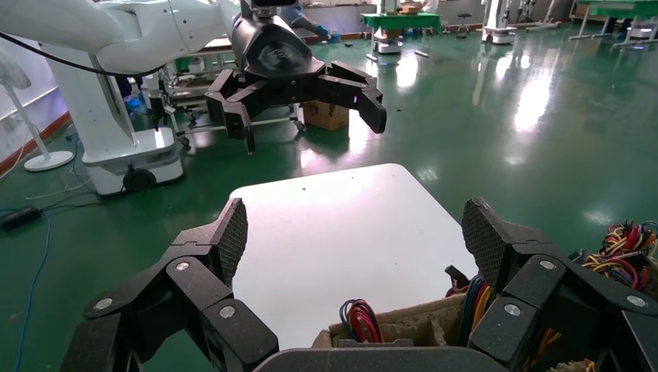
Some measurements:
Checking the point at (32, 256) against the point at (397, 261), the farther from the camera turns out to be the point at (32, 256).
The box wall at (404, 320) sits 0.34 m from the camera.
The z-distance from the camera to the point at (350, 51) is 6.21 m.
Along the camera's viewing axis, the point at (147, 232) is 2.00 m out.
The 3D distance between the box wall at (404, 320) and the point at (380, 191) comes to 0.68 m.
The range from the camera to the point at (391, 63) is 5.24 m.
